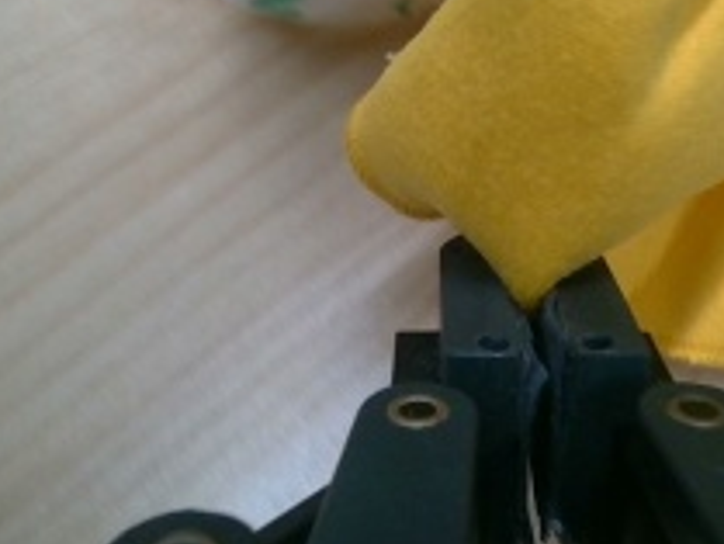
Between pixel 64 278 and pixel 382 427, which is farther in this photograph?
pixel 64 278

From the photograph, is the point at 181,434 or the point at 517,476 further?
the point at 181,434

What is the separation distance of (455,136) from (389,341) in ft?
0.186

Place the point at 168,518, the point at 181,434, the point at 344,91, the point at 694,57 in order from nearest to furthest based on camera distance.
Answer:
1. the point at 168,518
2. the point at 694,57
3. the point at 181,434
4. the point at 344,91

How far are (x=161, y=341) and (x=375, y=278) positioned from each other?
0.134ft

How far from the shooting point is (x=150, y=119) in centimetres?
16.2

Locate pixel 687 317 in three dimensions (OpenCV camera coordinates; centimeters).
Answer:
(5.1, 0.7, 11.4)

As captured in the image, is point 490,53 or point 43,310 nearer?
point 490,53

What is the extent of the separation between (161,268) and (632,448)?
3.97 inches

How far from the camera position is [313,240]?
0.484 ft

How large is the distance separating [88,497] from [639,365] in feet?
0.318

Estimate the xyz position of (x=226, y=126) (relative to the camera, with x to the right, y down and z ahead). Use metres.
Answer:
(-0.028, -0.030, 0.159)

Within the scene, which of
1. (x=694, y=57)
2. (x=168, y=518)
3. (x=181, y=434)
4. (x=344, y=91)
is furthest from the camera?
(x=344, y=91)

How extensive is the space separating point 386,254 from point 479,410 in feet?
0.222

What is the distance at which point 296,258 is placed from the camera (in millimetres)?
146

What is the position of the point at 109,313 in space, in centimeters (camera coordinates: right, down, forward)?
(-4.6, 0.8, 14.5)

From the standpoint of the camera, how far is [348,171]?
0.503ft

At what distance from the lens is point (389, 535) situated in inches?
2.26

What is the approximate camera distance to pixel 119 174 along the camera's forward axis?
0.514ft

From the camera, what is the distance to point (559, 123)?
0.086m

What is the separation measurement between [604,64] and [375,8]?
0.079 metres

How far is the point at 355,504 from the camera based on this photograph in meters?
0.061

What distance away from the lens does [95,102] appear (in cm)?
16.4
